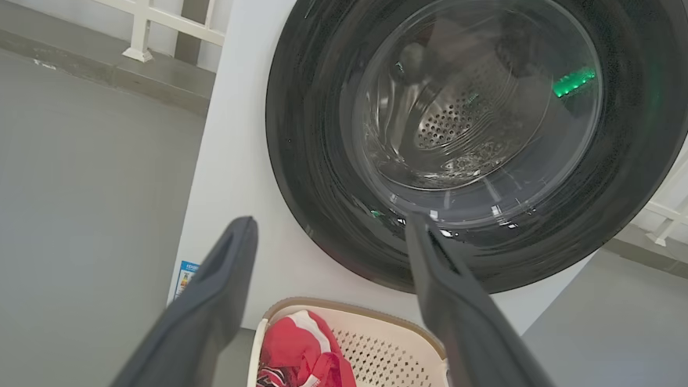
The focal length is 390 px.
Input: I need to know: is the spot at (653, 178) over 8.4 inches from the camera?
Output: yes
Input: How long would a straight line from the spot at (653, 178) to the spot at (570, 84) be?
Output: 14.2 centimetres
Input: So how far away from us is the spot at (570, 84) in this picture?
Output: 42.5 centimetres
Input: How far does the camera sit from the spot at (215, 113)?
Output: 42.0 centimetres
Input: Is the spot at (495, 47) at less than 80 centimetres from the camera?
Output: yes
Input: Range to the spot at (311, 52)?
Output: 36.0 centimetres
